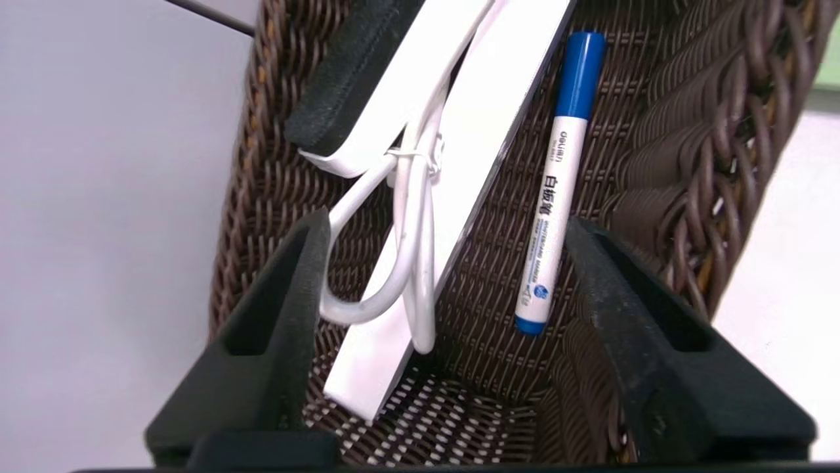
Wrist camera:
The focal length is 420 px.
Prompt: If the photo were a map with north at the top, would the white power strip at x=486, y=131 be north of the blue-capped white marker at x=554, y=217?
Response: yes

Prompt: With y measured upward from the image's bottom edge, which of the blue-capped white marker at x=554, y=217 or the black-topped eraser at x=368, y=85 comes first when sorting by y descending?
Response: the black-topped eraser

Prompt: If you stood behind the camera looking the way it points, which hand would be on the side of the basket at x=689, y=131: right or left?
Response: right

Prompt: Looking through the camera, which side of the blue-capped white marker at x=554, y=217 does the black-topped eraser at x=368, y=85 sit on, right or left?
Response: left

Prompt: If something were placed exactly halfway between the blue-capped white marker at x=554, y=217 and the black-topped eraser at x=368, y=85, would it appear to the left of the blue-capped white marker at x=554, y=217?
Response: yes

